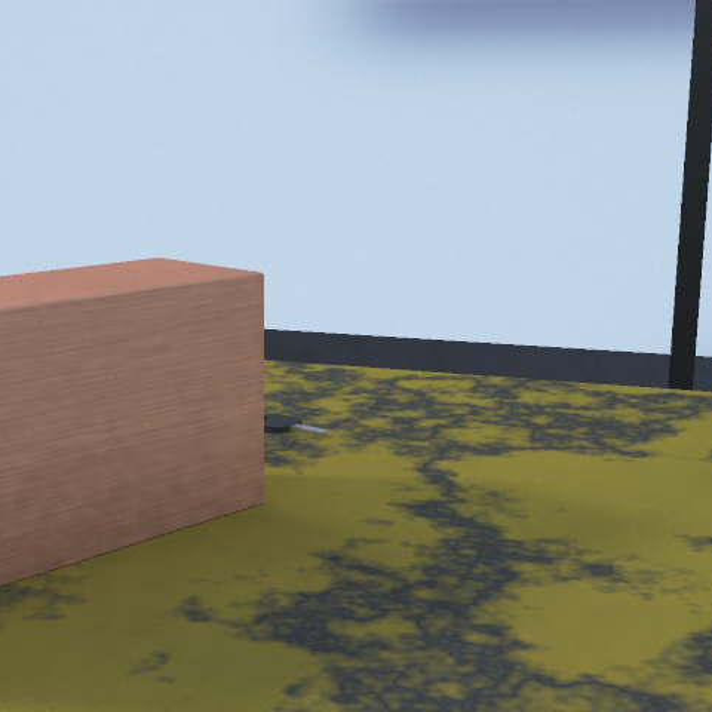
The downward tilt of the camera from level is 12°.
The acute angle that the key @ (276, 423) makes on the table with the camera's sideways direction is 35°.
